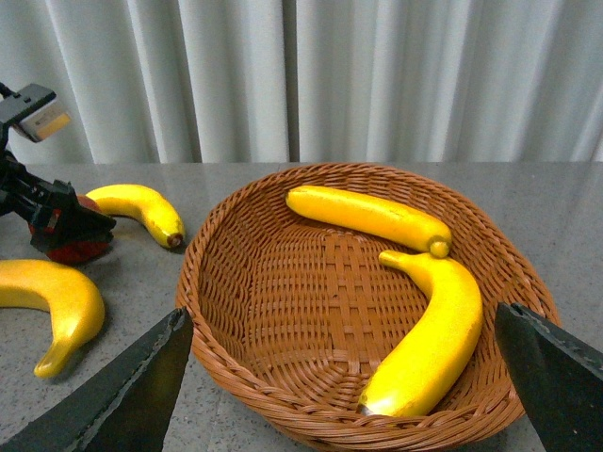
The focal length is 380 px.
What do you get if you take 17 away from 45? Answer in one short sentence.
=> Taking 17 away from 45 leaves 28.
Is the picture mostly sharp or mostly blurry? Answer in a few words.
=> Mostly sharp
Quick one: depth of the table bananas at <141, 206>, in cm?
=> 44.1 centimetres
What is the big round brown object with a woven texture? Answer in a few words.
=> A wicker basket
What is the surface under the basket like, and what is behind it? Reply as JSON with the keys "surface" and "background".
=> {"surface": "grey speckled tabletop", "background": "pale pleated curtain"}
